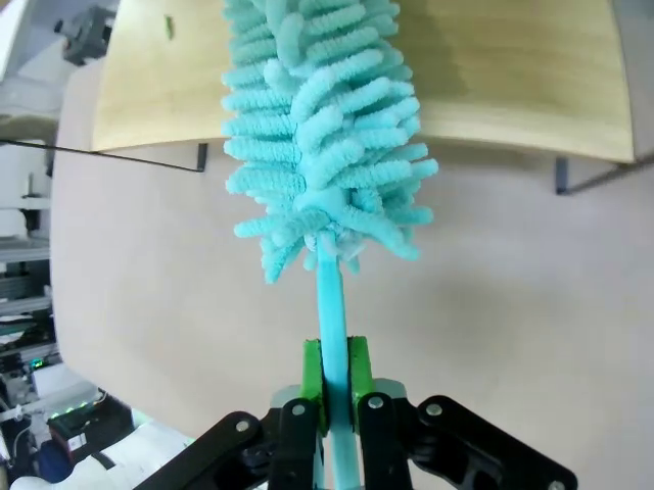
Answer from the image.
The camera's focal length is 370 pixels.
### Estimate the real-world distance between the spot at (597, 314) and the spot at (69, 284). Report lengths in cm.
79.4 centimeters

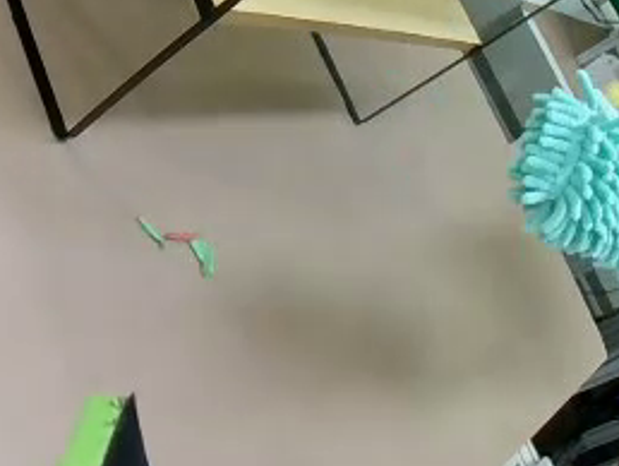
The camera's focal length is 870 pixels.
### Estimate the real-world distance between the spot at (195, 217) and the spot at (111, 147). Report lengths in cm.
8.5 centimeters

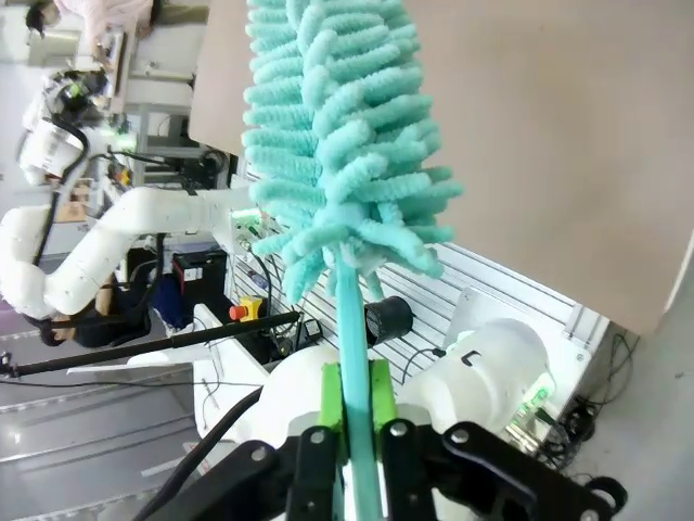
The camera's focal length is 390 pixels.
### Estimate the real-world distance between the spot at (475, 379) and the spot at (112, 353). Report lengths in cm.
53.9 centimeters

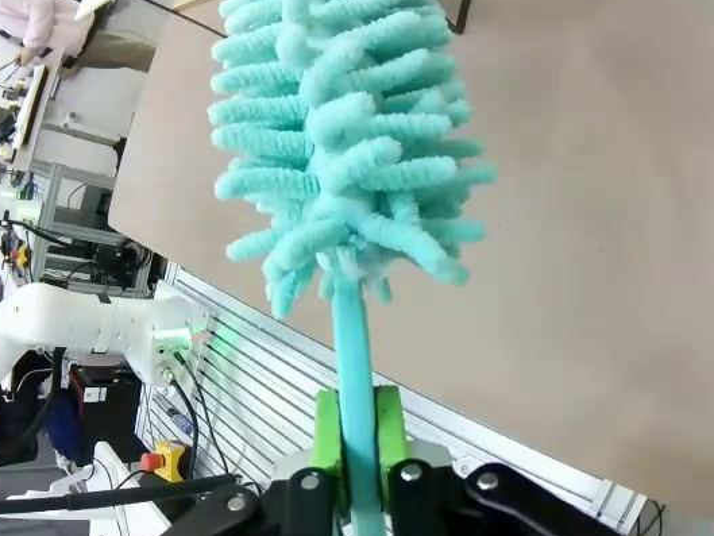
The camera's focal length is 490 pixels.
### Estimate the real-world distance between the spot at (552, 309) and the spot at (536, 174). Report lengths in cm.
12.6 centimeters

